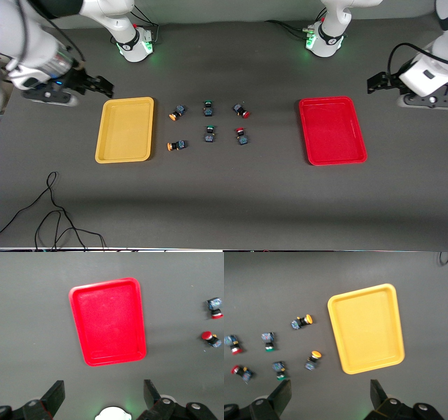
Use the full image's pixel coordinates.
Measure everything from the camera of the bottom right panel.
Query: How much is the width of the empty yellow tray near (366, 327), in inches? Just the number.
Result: 10.7
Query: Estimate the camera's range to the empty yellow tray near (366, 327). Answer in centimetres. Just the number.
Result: 56.7
